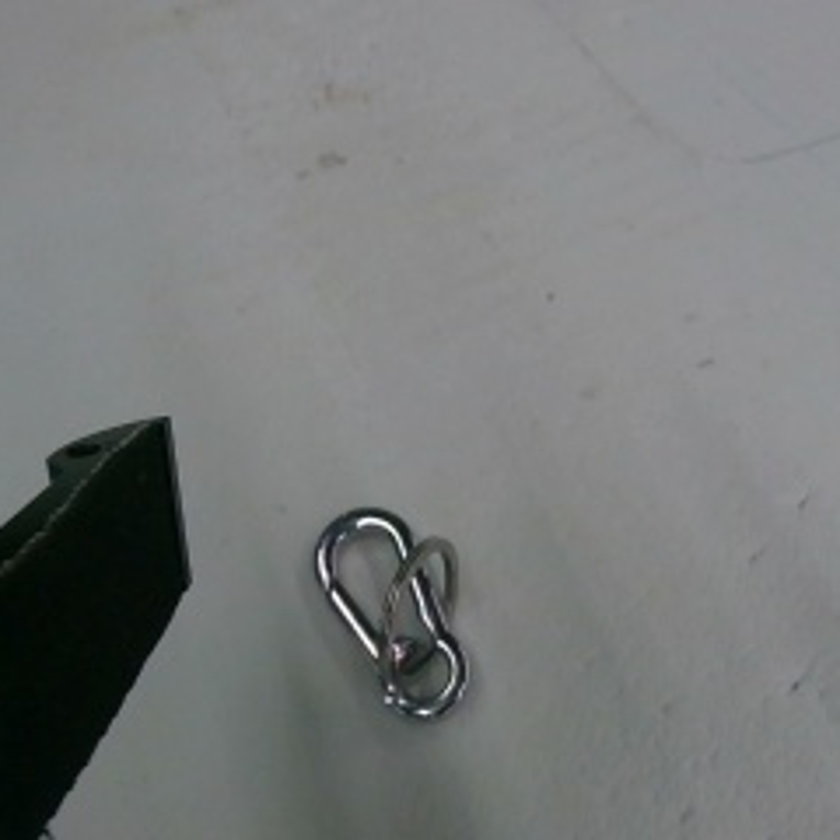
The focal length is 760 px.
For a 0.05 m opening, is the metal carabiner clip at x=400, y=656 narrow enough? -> Yes
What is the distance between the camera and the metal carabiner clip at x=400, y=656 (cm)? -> 15.7 cm
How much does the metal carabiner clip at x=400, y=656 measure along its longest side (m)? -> 0.046 m
